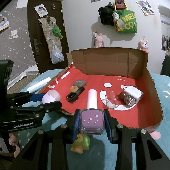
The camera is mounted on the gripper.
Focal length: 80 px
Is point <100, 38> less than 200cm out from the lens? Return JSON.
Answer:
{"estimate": true}
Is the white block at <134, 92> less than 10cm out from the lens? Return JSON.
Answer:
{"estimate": false}
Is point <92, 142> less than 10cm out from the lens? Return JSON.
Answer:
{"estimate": false}
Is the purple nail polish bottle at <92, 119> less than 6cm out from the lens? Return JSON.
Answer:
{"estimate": false}
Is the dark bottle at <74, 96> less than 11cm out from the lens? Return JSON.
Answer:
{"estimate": false}
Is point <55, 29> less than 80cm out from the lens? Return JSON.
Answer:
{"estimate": false}
